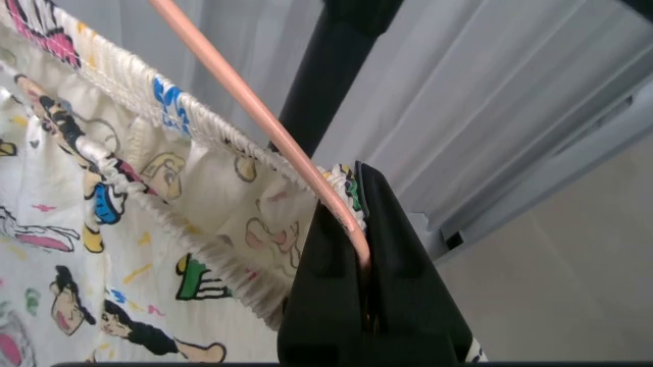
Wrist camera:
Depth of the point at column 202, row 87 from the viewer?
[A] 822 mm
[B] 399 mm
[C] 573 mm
A
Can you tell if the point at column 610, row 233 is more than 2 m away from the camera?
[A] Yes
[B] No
B
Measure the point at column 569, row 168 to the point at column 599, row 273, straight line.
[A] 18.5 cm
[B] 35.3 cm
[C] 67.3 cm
B
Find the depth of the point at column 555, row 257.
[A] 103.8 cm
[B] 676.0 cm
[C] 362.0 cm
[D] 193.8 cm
A
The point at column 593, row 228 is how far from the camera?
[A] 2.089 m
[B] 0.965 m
B
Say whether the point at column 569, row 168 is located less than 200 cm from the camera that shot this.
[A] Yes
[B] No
A
